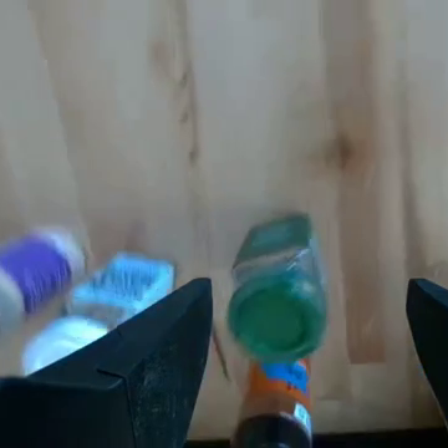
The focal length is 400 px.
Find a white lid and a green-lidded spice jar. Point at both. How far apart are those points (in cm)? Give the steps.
White lid: pixel (71, 331), depth ≈ 19.7 cm
Green-lidded spice jar: pixel (279, 303), depth ≈ 18.0 cm
Difference across the image ≈ 10.3 cm
Depth difference = 19.7 - 18.0 = 1.7 cm
Straight-line distance = √(difference across the image² + depth difference²) = √(10.3² + 1.7²) = 10.4 cm
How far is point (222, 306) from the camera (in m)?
0.297
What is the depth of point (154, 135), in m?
0.264
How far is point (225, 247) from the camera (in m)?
0.283
